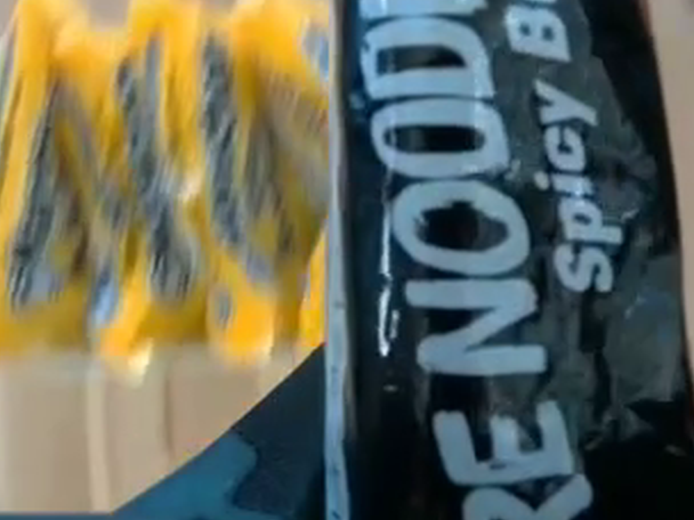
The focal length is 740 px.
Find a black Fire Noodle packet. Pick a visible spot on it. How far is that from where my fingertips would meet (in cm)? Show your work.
Where the fingertips would meet: at (440, 365), depth ~ 11.0 cm
Black Fire Noodle packet: at (519, 475), depth ~ 5.0 cm
Ahead = object depth - fingertip depth = 5.0 - 11.0 = -6.0 cm
Right of the fingertips ~ 0.0 cm
Down from the fingertips ~ -0.3 cm
Straight-line distance = sqrt(ahead**2 + right**2 + down**2) = sqrt((-6.0)**2 + 0.0**2 + (-0.3)**2) = 6.0 cm
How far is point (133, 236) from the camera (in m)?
0.27
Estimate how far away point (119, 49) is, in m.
0.27
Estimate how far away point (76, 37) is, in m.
0.27
